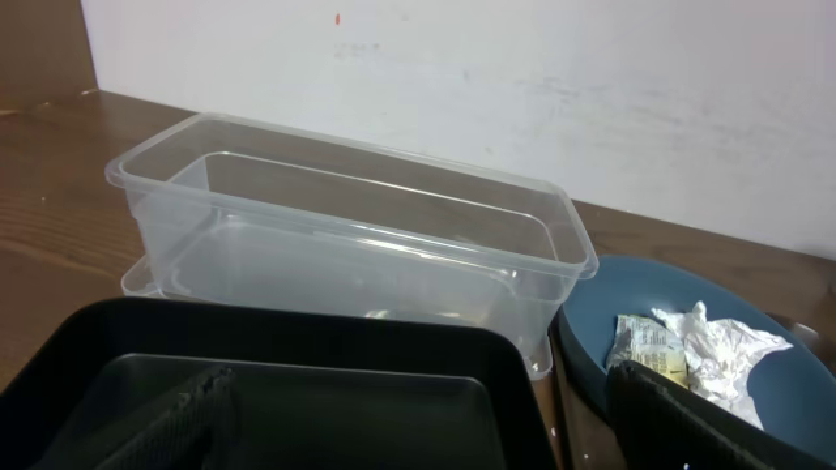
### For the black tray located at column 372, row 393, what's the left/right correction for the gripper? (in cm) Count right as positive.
-3.1

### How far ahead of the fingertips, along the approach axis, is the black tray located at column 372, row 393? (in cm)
13.4

